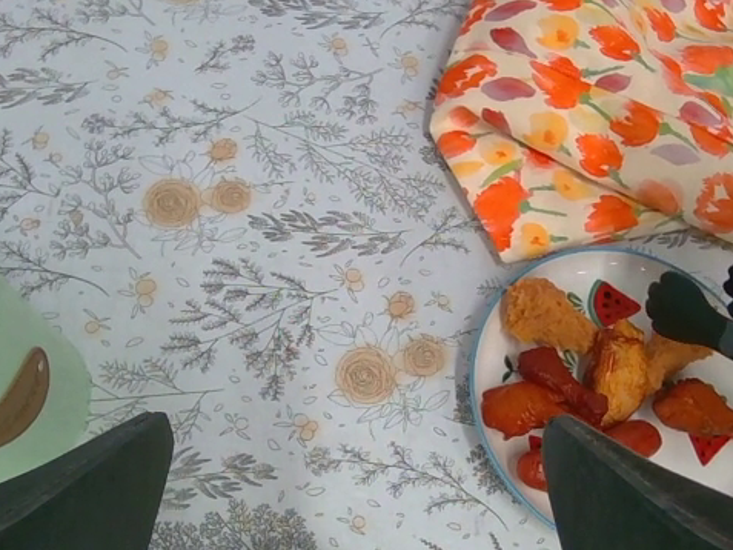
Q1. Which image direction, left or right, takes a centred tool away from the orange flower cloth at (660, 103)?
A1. left

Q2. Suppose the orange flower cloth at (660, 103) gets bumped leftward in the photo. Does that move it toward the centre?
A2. yes

